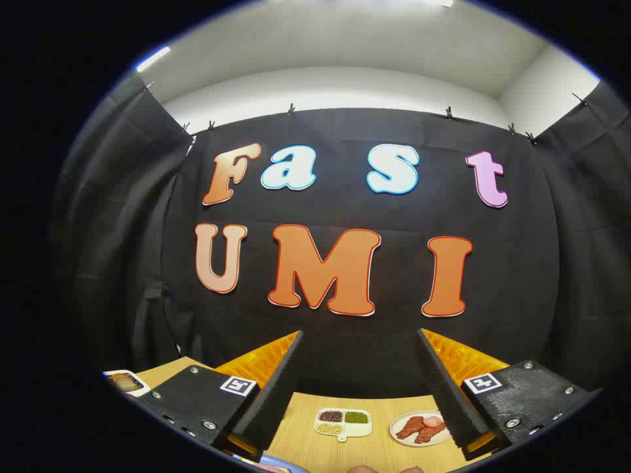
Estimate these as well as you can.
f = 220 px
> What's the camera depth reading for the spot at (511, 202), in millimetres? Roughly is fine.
about 543 millimeters
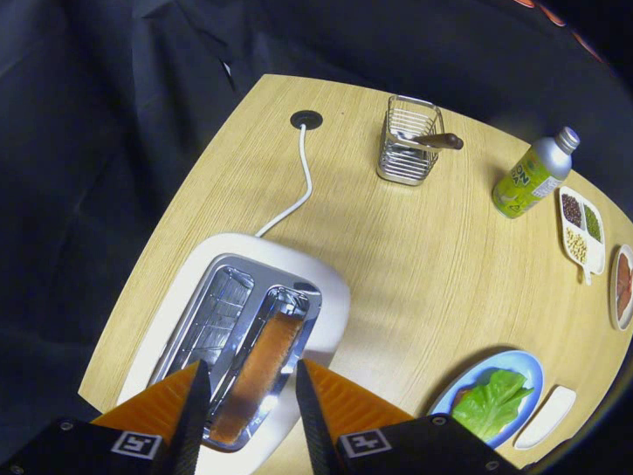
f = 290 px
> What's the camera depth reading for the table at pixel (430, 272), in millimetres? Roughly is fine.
about 361 millimeters
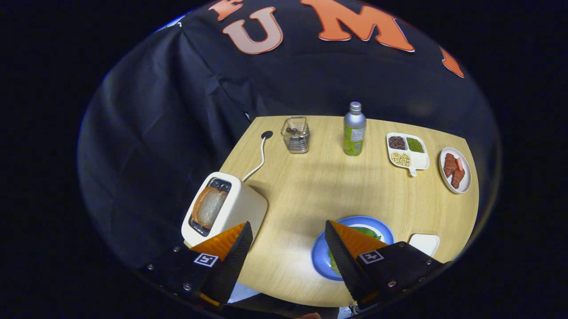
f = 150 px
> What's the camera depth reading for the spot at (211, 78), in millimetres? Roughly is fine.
about 662 millimeters
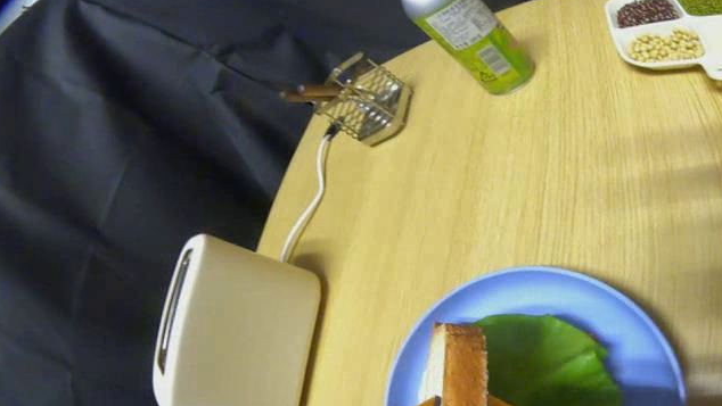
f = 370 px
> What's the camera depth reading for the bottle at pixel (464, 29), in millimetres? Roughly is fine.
about 296 millimeters
